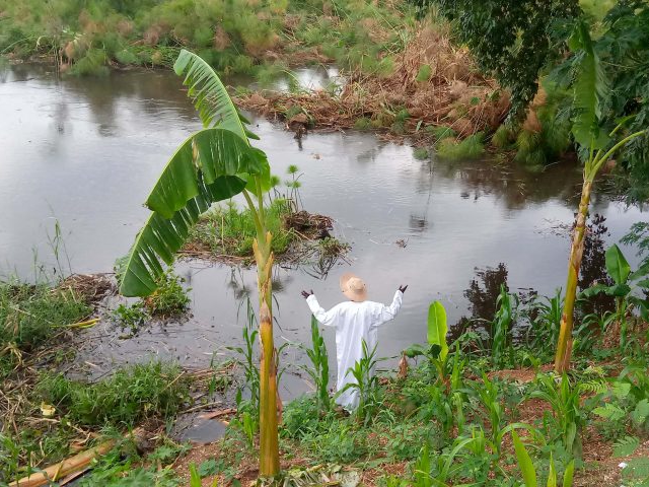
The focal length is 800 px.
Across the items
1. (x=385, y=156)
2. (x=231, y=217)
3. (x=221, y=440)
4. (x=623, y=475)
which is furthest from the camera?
(x=385, y=156)

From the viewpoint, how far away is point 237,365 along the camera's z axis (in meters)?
7.04

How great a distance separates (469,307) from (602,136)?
10.0 feet

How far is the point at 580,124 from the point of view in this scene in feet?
17.8

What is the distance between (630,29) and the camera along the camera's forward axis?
589 centimetres

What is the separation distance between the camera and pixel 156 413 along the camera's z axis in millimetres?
6345

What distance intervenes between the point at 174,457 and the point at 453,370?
6.79 ft

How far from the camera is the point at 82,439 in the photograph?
6021 millimetres

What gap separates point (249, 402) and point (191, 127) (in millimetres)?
8933

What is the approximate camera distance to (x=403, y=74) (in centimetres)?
1540

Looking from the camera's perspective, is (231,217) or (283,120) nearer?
(231,217)

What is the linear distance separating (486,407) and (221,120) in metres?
2.64

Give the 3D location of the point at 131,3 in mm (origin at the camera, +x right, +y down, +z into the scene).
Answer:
(-4763, -5940, 20220)

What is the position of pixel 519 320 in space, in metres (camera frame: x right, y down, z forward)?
(1.93, 0.76, 7.79)

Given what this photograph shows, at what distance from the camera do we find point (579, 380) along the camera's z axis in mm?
5967

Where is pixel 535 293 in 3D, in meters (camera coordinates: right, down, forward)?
(2.23, 0.53, 8.27)

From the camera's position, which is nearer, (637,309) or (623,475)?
(623,475)

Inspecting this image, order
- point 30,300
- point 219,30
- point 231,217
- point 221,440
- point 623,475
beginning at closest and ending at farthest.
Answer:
point 623,475 → point 221,440 → point 30,300 → point 231,217 → point 219,30

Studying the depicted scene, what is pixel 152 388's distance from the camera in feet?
21.1

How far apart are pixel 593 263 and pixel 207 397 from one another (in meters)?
4.88

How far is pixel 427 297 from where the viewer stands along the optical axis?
8293 mm

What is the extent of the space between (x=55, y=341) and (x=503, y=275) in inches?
183

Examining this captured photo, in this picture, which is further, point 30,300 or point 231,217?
point 231,217
